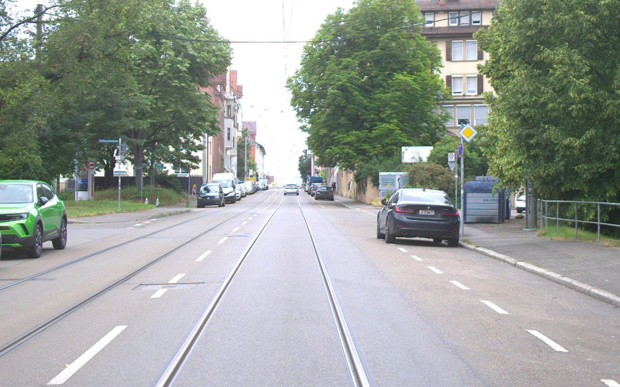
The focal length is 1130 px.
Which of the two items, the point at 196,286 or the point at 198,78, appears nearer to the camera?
the point at 196,286

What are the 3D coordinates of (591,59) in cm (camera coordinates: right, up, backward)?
(611, 291, -2464)

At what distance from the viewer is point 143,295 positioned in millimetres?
14886

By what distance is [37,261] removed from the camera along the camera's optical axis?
21233mm

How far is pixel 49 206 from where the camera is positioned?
74.1 feet

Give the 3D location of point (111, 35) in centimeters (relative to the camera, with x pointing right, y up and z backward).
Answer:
(-910, 720, -5179)

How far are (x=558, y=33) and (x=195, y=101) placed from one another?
182 ft

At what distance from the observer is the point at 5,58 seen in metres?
49.2

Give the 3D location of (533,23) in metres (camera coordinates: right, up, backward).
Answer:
(5.15, 3.90, -26.09)

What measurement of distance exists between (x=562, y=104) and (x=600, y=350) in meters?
14.7

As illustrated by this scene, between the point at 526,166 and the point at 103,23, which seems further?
the point at 103,23

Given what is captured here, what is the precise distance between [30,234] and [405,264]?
710 cm

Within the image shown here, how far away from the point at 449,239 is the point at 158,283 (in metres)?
13.3

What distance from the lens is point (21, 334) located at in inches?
440

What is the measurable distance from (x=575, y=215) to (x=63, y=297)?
2125 cm

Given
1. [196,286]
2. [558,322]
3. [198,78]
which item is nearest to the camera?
[558,322]

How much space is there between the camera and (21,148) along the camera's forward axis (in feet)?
162

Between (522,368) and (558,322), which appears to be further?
(558,322)

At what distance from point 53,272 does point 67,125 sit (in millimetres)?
35027

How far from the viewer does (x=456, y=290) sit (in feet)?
53.3

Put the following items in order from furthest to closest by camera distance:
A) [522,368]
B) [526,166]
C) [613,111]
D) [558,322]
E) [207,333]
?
[526,166]
[613,111]
[558,322]
[207,333]
[522,368]

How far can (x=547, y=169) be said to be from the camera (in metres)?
26.2

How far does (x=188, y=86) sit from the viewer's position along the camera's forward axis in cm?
7401
